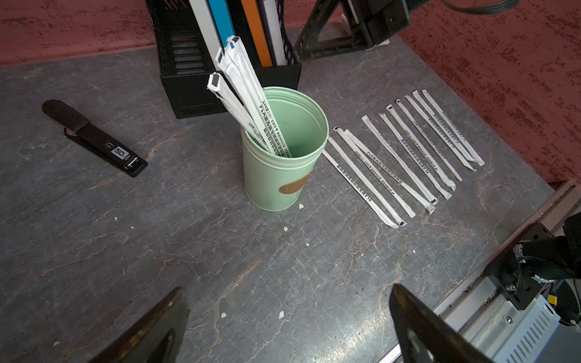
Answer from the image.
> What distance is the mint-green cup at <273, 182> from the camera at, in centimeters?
~26.2 cm
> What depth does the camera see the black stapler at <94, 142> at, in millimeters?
~308 mm
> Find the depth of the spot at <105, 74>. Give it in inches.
~16.5 in
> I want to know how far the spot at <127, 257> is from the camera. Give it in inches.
~11.4 in
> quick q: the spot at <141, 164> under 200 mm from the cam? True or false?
false
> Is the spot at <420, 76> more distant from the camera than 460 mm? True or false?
true
